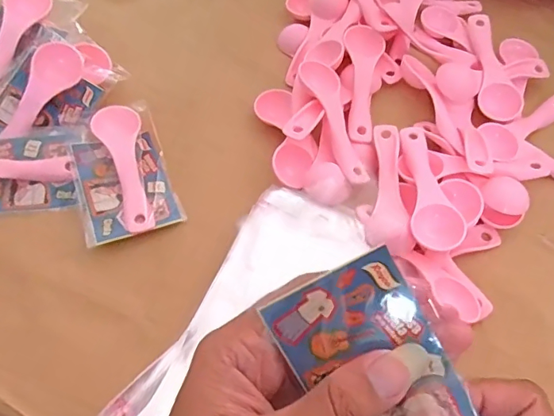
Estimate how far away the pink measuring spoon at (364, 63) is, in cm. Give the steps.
Edges: (364, 25), (364, 142)
Real span parallel to the image plane ≈ 9.7 cm
Span in the image = 142 − 25 = 117 px
Focal length ≈ 480 px
Depth = focal length × real span ÷ span in the image = 480 × 9.7 ÷ 117 = 39.8 cm
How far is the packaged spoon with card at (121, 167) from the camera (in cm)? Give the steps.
Edges: (104, 107), (141, 234)
Real span parallel to the image plane ≈ 10.0 cm
Span in the image = √((141 − 104)² + (234 − 107)²) = 132 px
Depth = focal length × real span ÷ span in the image = 480 × 10.0 ÷ 132 = 36.4 cm
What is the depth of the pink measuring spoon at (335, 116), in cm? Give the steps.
Edges: (312, 61), (364, 182)
Real span parallel to the image plane ≈ 10.3 cm
Span in the image = √((364 − 312)² + (182 − 61)²) = 132 px
Depth = focal length × real span ÷ span in the image = 480 × 10.3 ÷ 132 = 37.5 cm
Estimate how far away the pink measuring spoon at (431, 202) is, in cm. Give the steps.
Edges: (400, 130), (456, 247)
Real span parallel to the image plane ≈ 9.4 cm
Span in the image = √((456 − 400)² + (247 − 130)²) = 130 px
Depth = focal length × real span ÷ span in the image = 480 × 9.4 ÷ 130 = 34.7 cm
